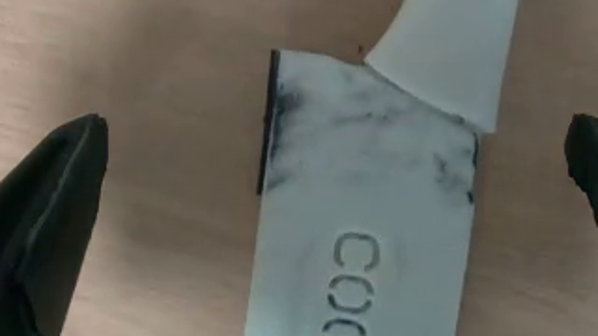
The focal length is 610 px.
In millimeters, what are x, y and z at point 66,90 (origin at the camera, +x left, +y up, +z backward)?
(52, 17, -135)

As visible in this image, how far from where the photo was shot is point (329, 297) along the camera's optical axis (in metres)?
0.124

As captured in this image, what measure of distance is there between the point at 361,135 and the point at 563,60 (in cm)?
5.1

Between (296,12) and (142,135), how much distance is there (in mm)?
44

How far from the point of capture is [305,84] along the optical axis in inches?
4.94

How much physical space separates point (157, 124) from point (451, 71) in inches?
2.51

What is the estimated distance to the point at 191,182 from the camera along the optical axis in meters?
0.135

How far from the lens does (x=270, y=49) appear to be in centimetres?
13.5

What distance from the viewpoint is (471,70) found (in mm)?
124

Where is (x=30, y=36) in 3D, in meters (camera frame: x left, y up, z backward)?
(0.060, 0.030, -0.135)

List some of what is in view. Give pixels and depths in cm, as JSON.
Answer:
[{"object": "knife", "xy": [376, 221], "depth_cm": 12.4}]

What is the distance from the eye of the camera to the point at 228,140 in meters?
0.135

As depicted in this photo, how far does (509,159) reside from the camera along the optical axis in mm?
136

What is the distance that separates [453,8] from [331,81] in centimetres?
2.9

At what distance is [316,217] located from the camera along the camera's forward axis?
124mm
